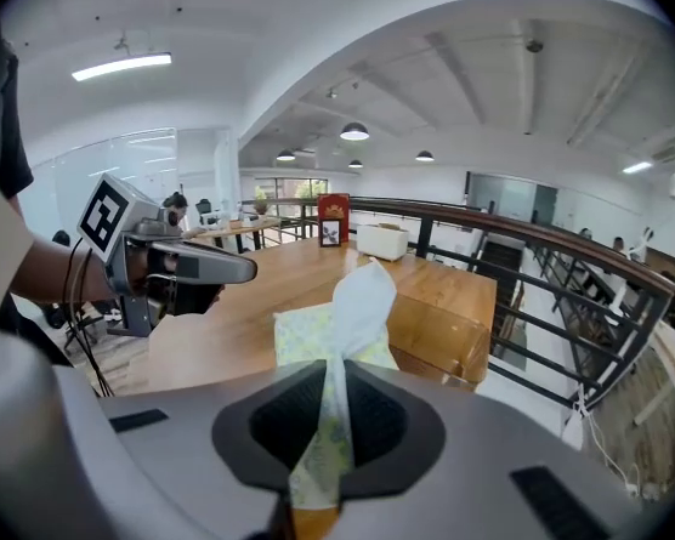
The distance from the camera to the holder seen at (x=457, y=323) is 0.28 m.
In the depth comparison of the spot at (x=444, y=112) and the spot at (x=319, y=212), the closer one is the spot at (x=319, y=212).
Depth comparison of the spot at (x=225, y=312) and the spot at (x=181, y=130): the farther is the spot at (x=181, y=130).
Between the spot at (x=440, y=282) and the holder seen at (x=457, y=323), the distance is 0.39 m.
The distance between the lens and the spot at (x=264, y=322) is 0.42 m.
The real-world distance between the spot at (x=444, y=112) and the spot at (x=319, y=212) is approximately 5.88 m.
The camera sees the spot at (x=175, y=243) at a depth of 0.16 m.
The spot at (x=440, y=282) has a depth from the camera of 0.62 m.
